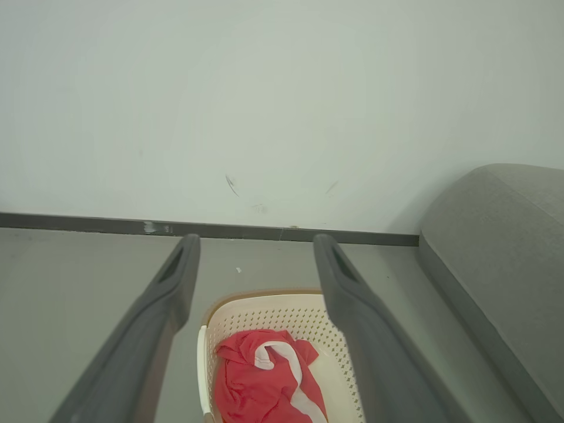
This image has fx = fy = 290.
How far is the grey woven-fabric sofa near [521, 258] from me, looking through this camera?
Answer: 0.544 meters
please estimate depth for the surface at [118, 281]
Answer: 0.593 meters
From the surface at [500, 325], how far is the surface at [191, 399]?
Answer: 0.584 meters
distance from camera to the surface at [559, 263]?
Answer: 0.492 meters
